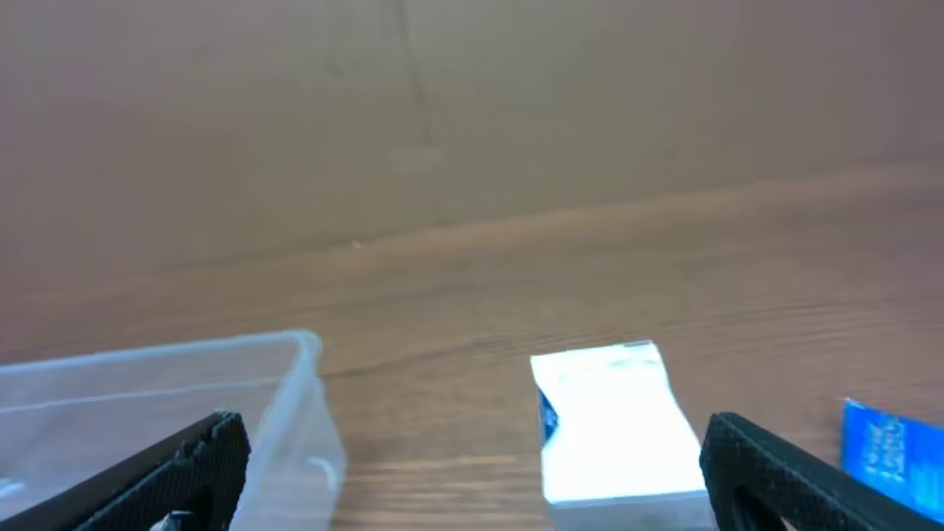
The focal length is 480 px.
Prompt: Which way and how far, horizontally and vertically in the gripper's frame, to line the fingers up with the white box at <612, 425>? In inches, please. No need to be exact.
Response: right 3, then down 5

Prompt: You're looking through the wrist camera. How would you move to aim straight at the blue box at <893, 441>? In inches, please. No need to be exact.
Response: right 8, then down 4

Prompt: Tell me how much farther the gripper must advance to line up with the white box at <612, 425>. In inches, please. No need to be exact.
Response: 5

